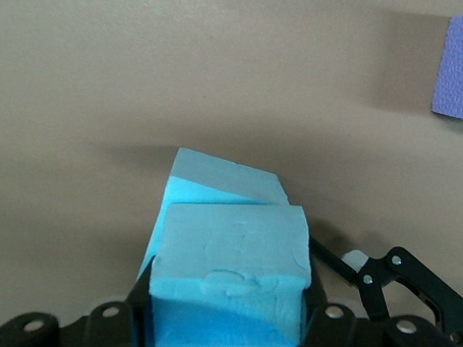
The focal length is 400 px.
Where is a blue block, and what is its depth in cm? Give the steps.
Position in the image: (230, 277)
Opposite edges: (150, 285), (308, 285)
Size in the image = 308 - 150 = 158 px
Actual size ≈ 5.1 cm
Depth = focal length · actual size / size in the image = 400 · 5.1 / 158 = 12.9 cm
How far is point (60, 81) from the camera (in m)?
0.23
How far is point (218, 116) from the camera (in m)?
0.24
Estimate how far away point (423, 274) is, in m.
0.21
